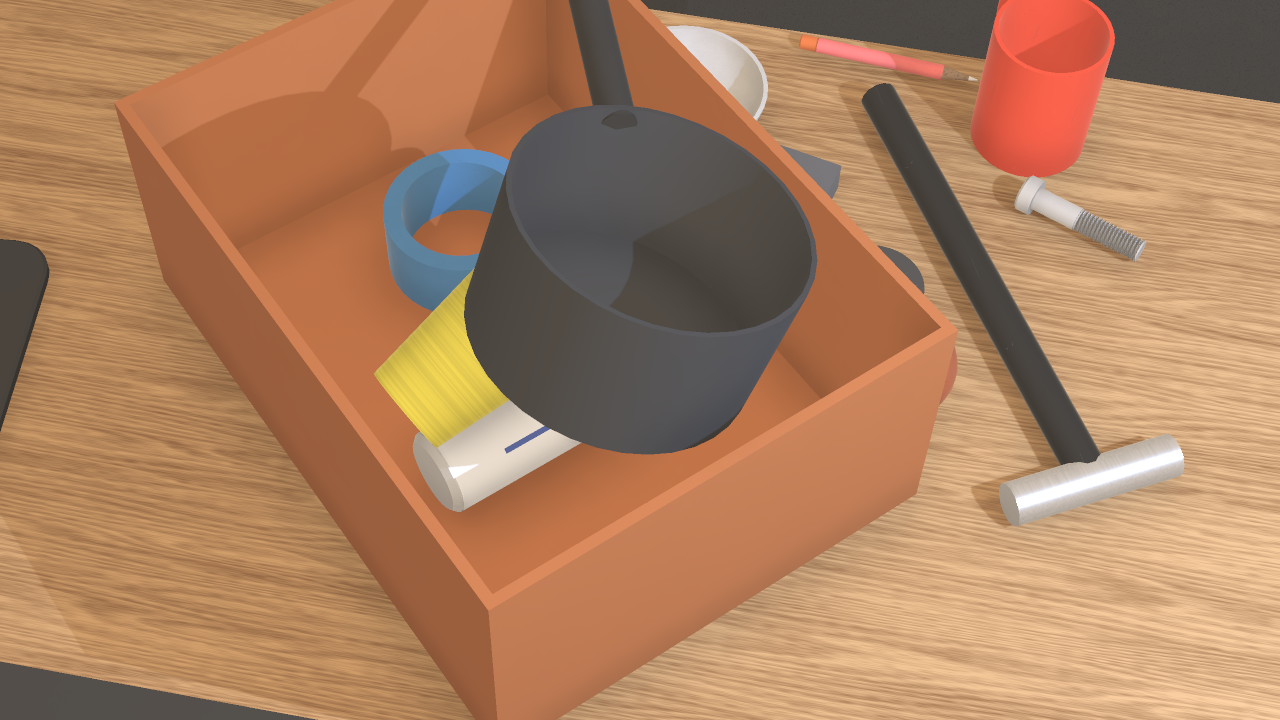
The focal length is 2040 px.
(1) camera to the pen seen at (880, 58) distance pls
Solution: 1.43 m
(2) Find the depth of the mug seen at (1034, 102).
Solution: 1.32 m
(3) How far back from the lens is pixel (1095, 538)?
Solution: 1.22 m
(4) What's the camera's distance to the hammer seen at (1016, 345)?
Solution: 1.27 m
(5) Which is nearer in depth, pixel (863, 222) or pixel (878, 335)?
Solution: pixel (878, 335)
